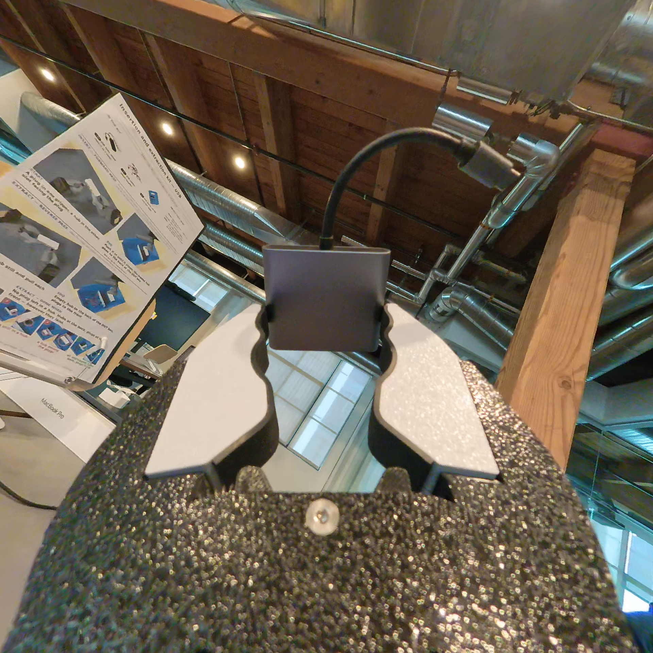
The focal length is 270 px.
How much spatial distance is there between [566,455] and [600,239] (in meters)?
0.887

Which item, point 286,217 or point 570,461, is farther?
point 570,461

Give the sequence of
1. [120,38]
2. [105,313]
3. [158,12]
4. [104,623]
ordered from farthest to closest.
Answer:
[120,38], [158,12], [105,313], [104,623]

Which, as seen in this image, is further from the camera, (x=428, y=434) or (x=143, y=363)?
(x=143, y=363)

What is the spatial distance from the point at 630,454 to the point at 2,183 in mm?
5900

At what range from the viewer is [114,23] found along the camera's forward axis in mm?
2995

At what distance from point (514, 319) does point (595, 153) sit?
1236 mm

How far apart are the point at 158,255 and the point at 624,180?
1901 millimetres

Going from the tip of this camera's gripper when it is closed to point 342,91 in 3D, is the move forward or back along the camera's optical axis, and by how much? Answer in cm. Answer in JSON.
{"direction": "forward", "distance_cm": 162.0}

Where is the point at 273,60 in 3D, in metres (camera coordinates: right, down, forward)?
(-0.357, -1.787, 1.839)

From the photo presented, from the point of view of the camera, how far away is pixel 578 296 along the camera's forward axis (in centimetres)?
97.6

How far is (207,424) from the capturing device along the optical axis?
0.070 meters

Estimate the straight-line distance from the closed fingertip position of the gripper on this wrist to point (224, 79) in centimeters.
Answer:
382.8

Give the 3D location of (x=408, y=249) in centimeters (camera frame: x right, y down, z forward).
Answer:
(98.3, -92.2, 327.9)

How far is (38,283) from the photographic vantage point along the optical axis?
41.7 cm

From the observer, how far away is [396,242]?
3305 millimetres

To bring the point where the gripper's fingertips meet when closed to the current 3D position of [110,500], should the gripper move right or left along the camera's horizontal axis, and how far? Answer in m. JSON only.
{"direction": "left", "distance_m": 0.042}

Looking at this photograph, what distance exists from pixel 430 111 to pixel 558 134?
26.11 inches

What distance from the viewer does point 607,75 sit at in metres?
1.025

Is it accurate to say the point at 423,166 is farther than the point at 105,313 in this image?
Yes

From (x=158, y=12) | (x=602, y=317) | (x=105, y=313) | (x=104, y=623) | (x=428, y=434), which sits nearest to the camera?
(x=104, y=623)

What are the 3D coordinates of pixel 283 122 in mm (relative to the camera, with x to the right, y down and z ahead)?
(-423, -2003, 2696)

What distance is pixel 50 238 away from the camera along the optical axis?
0.421 meters

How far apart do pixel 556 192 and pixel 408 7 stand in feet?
4.573

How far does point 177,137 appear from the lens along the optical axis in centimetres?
386.8

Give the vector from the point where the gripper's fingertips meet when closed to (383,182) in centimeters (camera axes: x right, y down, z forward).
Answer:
(50.9, -126.7, 228.5)

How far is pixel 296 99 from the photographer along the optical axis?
2580 millimetres
